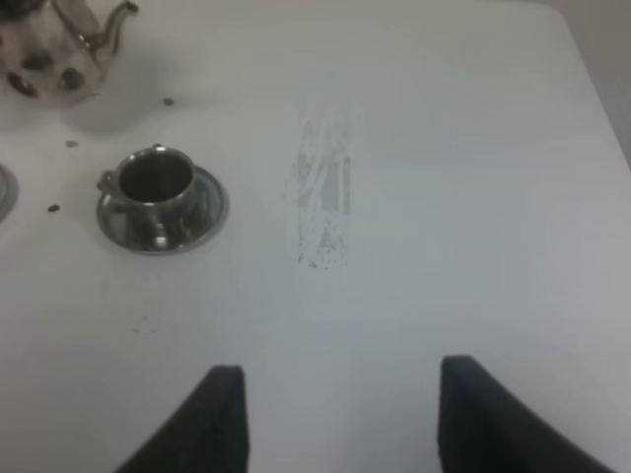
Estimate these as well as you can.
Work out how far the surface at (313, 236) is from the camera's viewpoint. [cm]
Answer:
Roughly 47.2 cm
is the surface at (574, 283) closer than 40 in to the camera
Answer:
Yes
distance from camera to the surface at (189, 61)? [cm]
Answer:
Roughly 60.1 cm
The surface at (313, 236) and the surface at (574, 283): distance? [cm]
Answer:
Roughly 20.2 cm
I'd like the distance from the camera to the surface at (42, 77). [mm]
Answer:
Roughly 431 mm
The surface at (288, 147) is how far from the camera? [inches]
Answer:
Roughly 21.0 in
